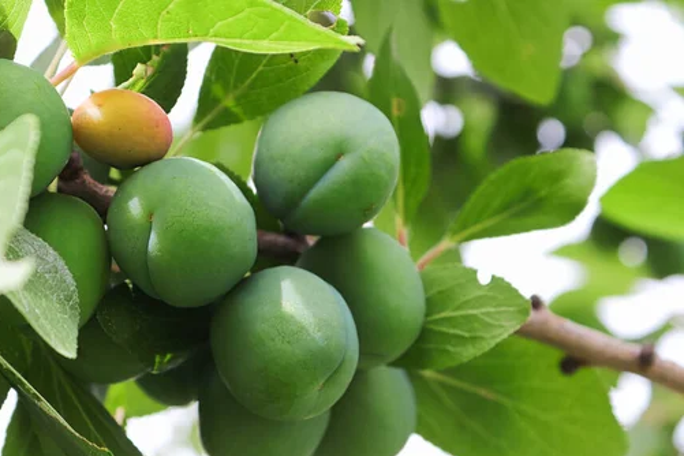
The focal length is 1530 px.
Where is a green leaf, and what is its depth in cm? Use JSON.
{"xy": [520, 414], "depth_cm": 44.3}
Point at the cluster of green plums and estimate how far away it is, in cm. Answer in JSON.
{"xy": [204, 255], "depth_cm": 33.4}
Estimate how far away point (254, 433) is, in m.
0.37
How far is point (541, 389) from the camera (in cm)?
44.3
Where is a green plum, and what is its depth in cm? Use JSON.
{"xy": [284, 343], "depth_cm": 33.9}
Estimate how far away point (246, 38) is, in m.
0.32
